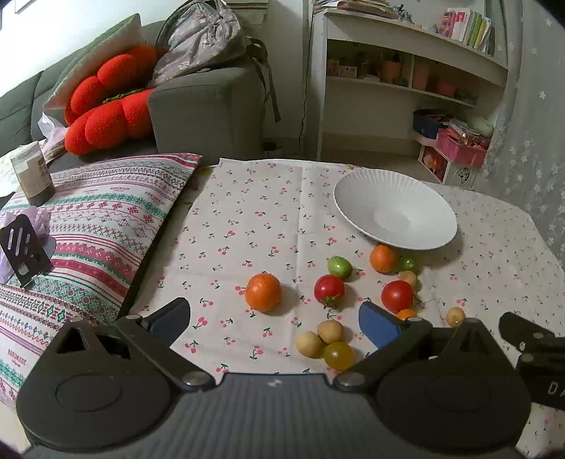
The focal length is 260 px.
### Is the pixel column number of the red tomato located at (397, 295) lower than that of the image's centre column?
no

### From the camera's view, does putting your hand on the left side of the large orange mandarin located at (263, 292) and pushing move the large orange mandarin located at (263, 292) toward the red tomato located at (397, 295)?
yes

### Where would the patterned cushion located at (108, 209) land, bottom or top, once the image is given a quarter-turn clockwise?
top

